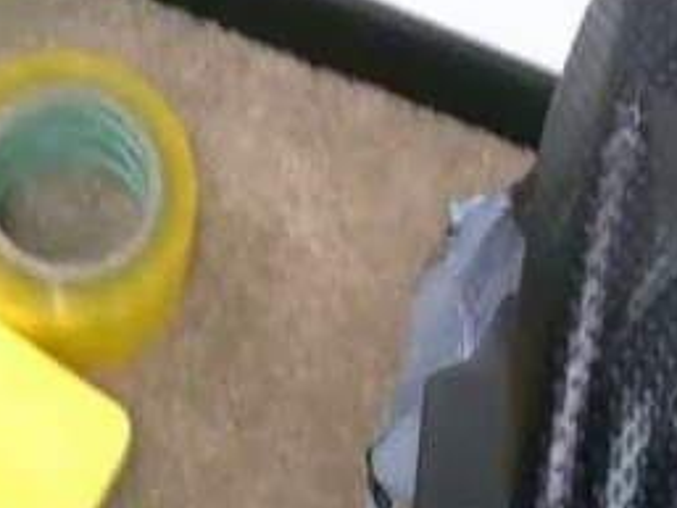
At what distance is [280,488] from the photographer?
0.446 m

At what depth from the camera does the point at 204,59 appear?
538 mm

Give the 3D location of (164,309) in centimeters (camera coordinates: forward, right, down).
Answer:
(46.3, -8.8, 2.3)

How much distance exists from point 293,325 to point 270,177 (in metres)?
0.073

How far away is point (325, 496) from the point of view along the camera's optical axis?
0.449 meters

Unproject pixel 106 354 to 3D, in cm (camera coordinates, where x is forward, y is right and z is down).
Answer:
(44.8, -11.4, 3.9)

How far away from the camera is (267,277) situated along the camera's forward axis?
491mm

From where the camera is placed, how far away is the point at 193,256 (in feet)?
1.598

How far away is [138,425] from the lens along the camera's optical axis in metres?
0.445

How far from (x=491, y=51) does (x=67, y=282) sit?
264mm

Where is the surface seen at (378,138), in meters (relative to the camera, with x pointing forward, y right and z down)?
(0.545, 0.027, -0.054)

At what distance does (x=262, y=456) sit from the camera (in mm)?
451

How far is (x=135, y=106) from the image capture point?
0.471 meters

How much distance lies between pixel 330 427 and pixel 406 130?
0.536 feet

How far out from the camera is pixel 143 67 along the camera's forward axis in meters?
0.526
